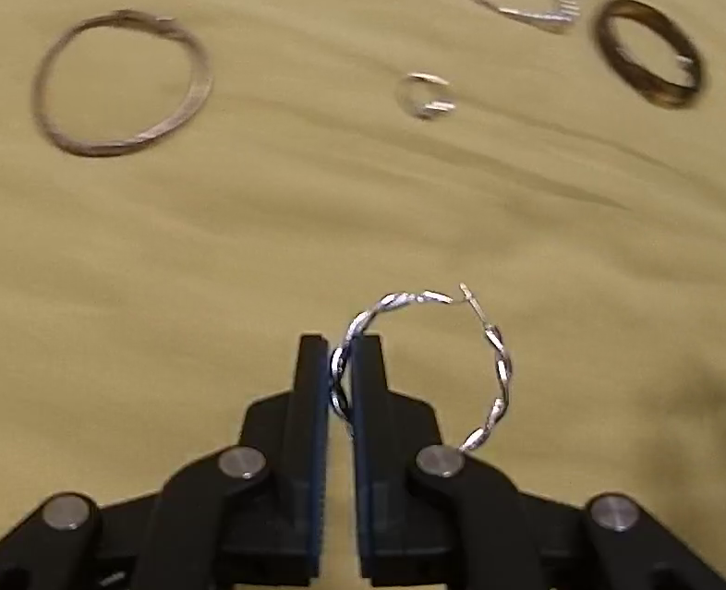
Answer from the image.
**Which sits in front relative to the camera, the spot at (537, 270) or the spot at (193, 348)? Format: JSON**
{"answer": "spot at (193, 348)"}

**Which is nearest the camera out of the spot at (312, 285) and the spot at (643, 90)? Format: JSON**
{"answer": "spot at (312, 285)"}

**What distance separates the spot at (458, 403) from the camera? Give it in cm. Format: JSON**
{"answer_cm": 18.2}

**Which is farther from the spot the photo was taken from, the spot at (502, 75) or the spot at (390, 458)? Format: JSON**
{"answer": "spot at (502, 75)"}

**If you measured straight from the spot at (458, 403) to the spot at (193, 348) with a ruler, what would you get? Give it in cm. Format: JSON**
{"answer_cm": 8.6}

